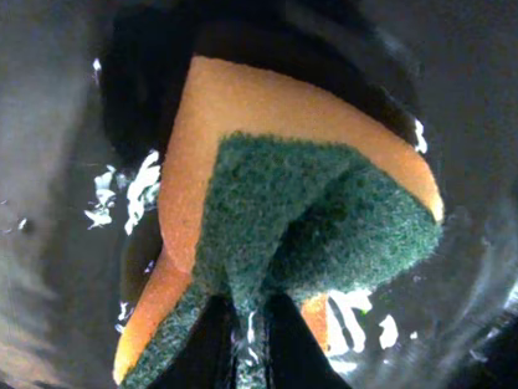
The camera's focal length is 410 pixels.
Cam-frame gripper up/down to face the sponge ... Up.
sideways offset of the sponge from fingertips ... Right: 1 centimeter.
lens-to-sponge distance ... 8 centimeters.
